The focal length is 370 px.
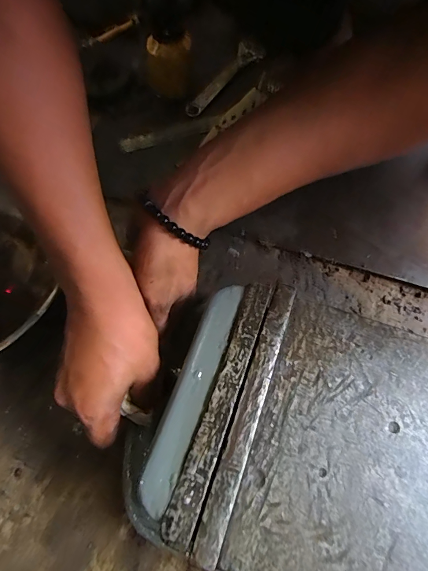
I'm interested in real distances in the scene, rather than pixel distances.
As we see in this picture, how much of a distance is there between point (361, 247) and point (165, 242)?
0.830ft

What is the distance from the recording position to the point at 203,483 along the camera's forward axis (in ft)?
0.73

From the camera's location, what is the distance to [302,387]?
0.803 feet

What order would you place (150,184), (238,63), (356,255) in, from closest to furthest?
(356,255) < (150,184) < (238,63)

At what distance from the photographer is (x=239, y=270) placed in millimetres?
412

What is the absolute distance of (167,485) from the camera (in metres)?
0.23

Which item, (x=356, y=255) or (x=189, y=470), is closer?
(x=189, y=470)

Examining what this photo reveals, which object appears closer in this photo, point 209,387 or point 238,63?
point 209,387

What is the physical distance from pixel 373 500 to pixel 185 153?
434mm

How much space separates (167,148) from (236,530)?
43.6 centimetres

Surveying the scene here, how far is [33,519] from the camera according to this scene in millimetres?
318

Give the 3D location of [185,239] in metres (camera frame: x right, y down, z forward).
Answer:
(-0.020, -0.033, 0.261)

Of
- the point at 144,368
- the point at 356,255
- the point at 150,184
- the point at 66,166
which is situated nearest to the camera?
the point at 66,166

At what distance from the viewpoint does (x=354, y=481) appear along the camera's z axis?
222 mm

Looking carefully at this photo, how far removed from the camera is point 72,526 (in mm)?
316

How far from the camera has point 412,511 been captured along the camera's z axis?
21.6cm

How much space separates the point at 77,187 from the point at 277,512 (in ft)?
0.75

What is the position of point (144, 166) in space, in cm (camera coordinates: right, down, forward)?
(-9.2, -15.8, 48.3)

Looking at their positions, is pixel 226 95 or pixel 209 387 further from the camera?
pixel 226 95

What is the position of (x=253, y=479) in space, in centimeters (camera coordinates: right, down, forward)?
(2.3, 11.6, 22.2)

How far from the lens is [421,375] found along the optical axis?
0.25m

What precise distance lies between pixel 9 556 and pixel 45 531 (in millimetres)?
32

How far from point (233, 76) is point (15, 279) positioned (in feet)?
1.35
